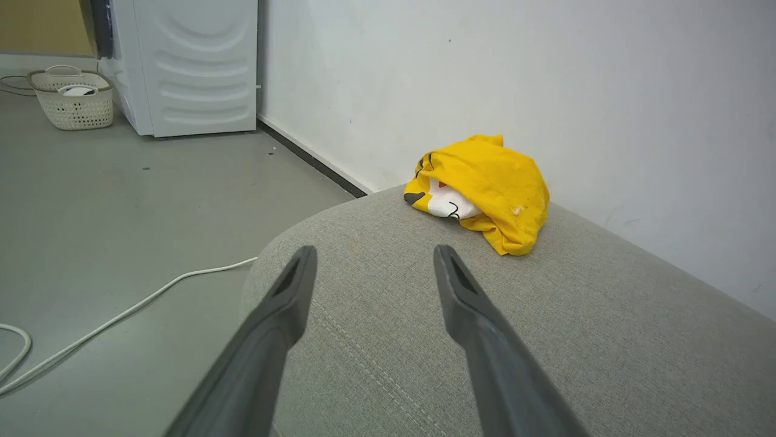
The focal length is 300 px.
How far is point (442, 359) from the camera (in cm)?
24.6
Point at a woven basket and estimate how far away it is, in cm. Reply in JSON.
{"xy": [73, 100], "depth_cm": 114.0}
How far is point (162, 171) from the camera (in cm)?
108.3
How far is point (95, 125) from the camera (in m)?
1.24
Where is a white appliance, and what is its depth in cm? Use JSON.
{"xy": [187, 61], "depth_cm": 115.4}
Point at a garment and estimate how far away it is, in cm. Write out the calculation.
Pixel: (485, 181)
Edges: (463, 226), (506, 148)
Apparent size = sqrt((506 - 463)**2 + (226 - 148)**2) = 89 px
Physical size ~ 11.6 cm
Depth = focal length * physical size / apparent size = 300 * 11.6 / 89 = 39.1 cm
